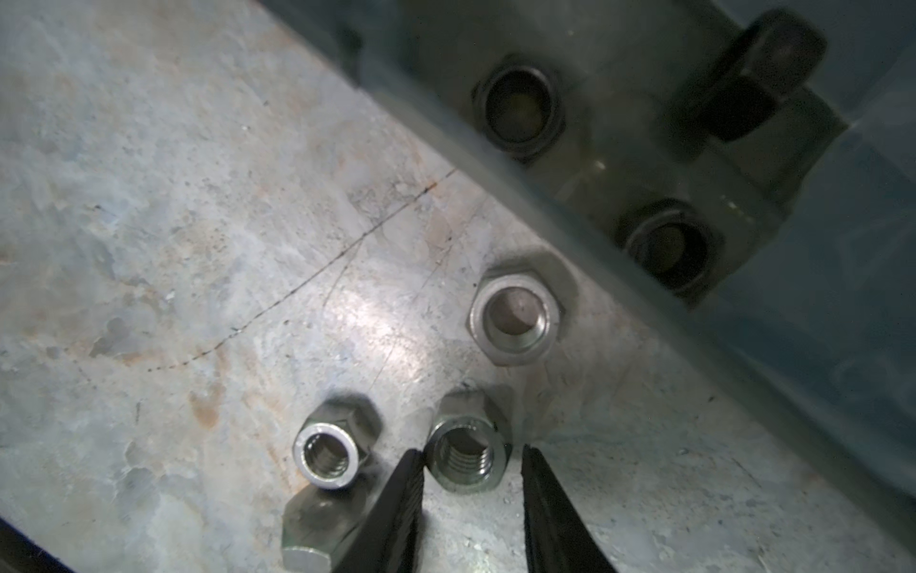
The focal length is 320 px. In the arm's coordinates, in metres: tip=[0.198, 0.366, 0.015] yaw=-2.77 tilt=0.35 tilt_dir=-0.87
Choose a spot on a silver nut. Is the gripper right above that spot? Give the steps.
Silver nut: pixel (465, 466)
Spot straight below the gripper: (467, 463)
Offset right in the picture ≈ -0.001 m
Offset up in the picture ≈ -0.002 m
Picture right, in the arm's axes = (cos(yaw), sin(yaw)) = (cos(-2.77), sin(-2.77)) = (-0.932, -0.363)
Picture up, in the arm's axes = (-sin(yaw), cos(yaw)) = (0.363, -0.932)
Move = offset right × picture right + offset up × picture up = -0.001 × (-0.932, -0.363) + (-0.002) × (0.363, -0.932) = (0.000, 0.002) m
New position = tip + move = (0.198, 0.366) + (0.000, 0.002) = (0.198, 0.368) m
Distance to move = √(0.000² + 0.002²) = 0.002 m
Lined up (within 0.02 m)? 0.002 < 0.02, so yes
